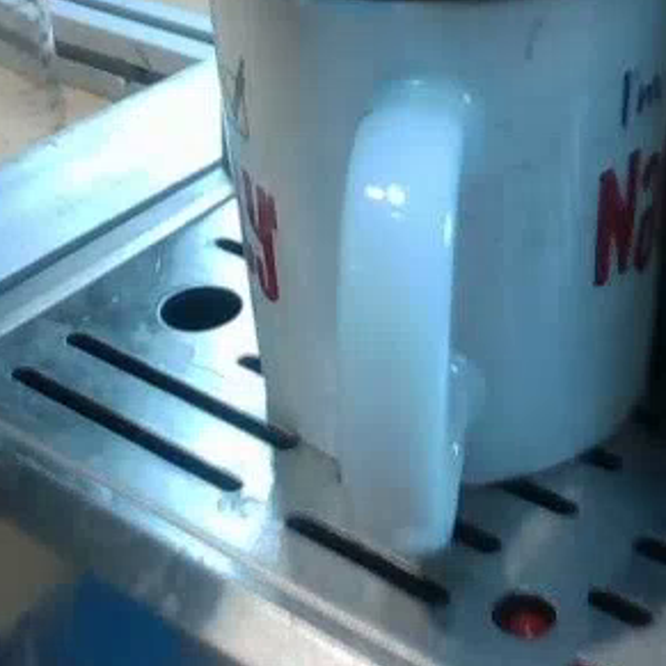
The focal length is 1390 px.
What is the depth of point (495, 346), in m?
0.243
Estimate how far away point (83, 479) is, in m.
0.272
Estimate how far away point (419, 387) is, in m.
0.193
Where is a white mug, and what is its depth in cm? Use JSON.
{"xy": [447, 21], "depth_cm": 20.7}
